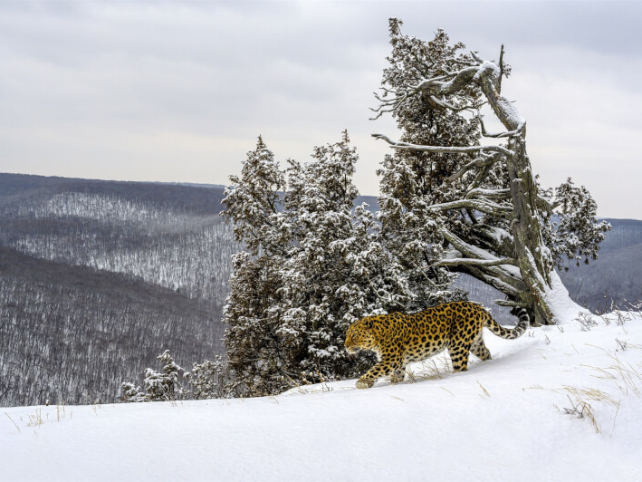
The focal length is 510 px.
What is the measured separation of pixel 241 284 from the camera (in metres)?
18.9

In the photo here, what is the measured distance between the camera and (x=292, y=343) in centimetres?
1606

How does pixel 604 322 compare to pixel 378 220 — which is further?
pixel 378 220

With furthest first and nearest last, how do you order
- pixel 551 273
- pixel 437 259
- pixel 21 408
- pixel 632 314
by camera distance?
pixel 437 259 > pixel 551 273 > pixel 632 314 > pixel 21 408

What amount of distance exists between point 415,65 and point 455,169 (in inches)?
164

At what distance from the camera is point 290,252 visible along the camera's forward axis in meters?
17.2

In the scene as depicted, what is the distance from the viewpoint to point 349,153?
1773cm

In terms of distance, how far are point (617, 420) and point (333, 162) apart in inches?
545

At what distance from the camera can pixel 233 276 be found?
18893 mm

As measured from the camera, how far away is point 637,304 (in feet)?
25.3

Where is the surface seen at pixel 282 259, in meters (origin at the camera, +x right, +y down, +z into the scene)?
(-1.36, 0.67, 18.36)

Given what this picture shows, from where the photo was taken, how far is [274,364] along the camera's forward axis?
60.9 feet

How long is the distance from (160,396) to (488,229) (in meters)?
15.7

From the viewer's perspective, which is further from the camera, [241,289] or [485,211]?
[241,289]

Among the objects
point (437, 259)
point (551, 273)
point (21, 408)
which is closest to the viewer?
point (21, 408)

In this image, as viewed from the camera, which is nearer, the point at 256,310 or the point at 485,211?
the point at 485,211

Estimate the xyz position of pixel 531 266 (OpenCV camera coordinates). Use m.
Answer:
(5.73, 0.70, 13.71)

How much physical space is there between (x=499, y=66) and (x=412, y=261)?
21.5 feet

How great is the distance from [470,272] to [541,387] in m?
12.9

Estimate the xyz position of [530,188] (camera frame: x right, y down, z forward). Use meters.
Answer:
(5.88, -1.46, 14.20)

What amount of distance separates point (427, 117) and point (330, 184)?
482 centimetres

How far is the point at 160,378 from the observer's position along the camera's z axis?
2324 centimetres

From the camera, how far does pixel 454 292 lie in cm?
1741
